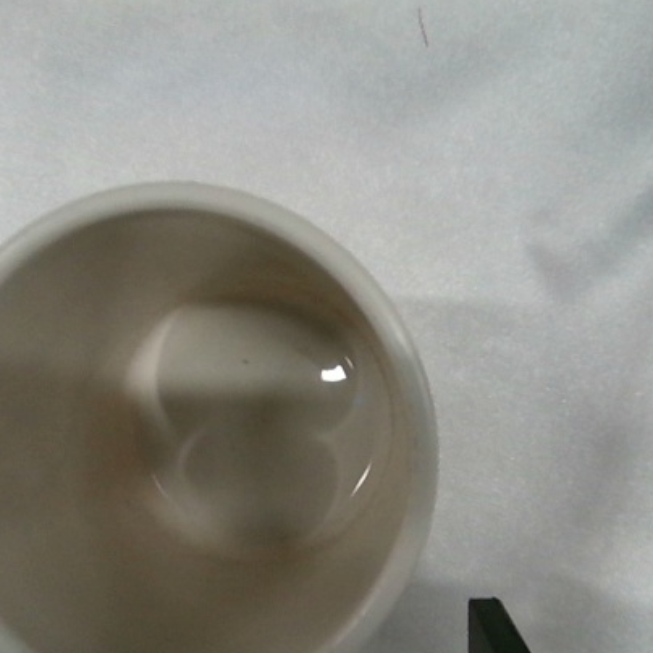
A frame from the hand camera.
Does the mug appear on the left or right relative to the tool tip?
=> left
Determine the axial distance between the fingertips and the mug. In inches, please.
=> ~1.0in
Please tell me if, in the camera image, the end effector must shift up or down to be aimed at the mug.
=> up
